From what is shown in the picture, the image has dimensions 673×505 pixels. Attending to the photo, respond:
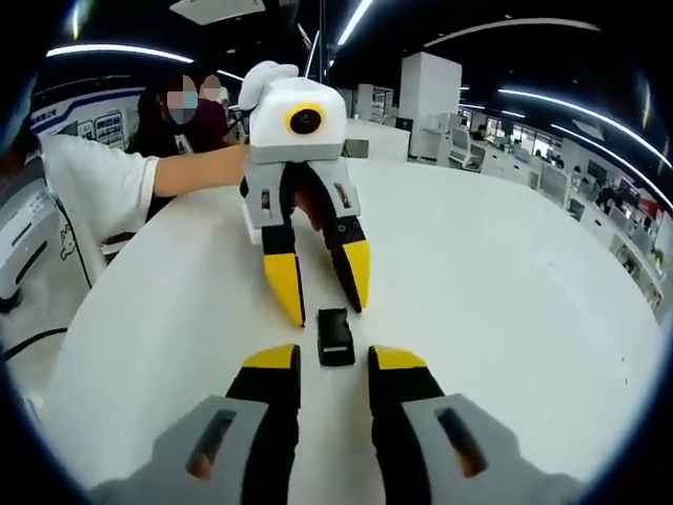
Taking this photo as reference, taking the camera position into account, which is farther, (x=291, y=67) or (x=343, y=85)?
(x=343, y=85)

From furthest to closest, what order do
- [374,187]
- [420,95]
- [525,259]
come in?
1. [420,95]
2. [374,187]
3. [525,259]

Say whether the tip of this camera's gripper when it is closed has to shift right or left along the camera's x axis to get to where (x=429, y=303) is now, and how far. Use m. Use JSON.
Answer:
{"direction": "right", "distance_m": 0.063}

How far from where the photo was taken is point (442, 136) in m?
3.273

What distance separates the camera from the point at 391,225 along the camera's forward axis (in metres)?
0.259

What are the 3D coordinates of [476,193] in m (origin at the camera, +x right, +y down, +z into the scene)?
(0.311, -0.128, 0.406)

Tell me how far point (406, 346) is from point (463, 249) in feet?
0.493

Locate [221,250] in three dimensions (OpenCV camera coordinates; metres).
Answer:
(-0.119, 0.000, 0.208)

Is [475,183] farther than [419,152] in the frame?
No

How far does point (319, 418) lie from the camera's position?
9.3 cm

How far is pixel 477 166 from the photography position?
2.455 m

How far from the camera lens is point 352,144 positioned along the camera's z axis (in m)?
1.846

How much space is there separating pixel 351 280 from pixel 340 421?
9.5 cm

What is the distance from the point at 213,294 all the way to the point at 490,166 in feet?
10.164

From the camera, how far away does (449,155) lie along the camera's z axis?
9.790 ft

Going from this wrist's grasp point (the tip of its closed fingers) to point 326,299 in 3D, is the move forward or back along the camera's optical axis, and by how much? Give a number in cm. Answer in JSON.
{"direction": "forward", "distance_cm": 3.6}

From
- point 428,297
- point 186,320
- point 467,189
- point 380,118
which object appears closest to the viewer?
point 186,320

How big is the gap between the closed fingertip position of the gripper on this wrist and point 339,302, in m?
0.039

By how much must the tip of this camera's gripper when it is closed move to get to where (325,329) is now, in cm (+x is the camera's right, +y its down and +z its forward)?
(-1.8, -0.5, 0.6)

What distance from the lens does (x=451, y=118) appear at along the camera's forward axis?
9.863 ft

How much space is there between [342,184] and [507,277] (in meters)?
0.197

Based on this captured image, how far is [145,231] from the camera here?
0.238m

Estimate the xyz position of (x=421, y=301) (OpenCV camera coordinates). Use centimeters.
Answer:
(6.7, 4.0, 16.3)

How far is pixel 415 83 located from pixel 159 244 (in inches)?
200.94

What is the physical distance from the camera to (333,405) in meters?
0.099

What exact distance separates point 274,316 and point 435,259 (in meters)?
0.160

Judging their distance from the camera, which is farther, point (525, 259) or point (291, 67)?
point (525, 259)
